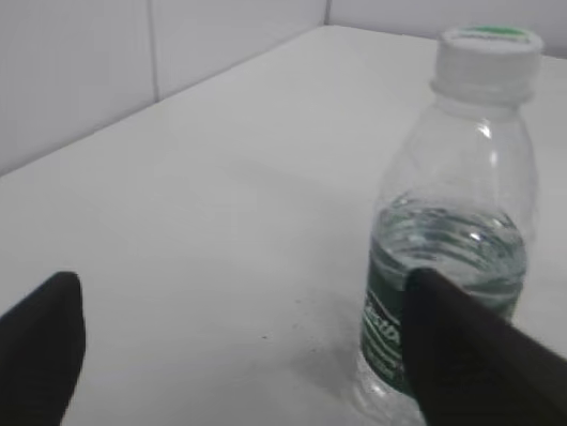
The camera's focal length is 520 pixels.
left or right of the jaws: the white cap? Right.
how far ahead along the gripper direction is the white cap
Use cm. 7.8 centimeters.
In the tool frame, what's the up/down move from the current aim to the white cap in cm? 3.7 centimeters up.
